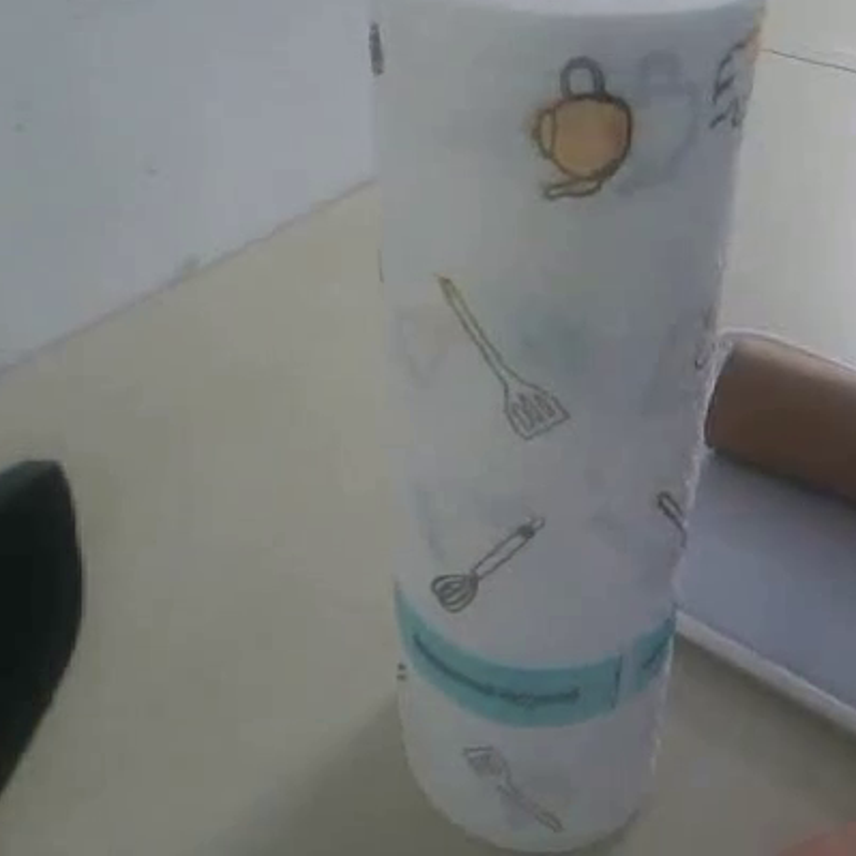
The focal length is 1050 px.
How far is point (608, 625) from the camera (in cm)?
25.8
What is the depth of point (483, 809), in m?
0.296
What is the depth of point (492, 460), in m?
0.229
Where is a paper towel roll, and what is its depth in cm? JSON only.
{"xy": [556, 363], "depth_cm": 21.3}
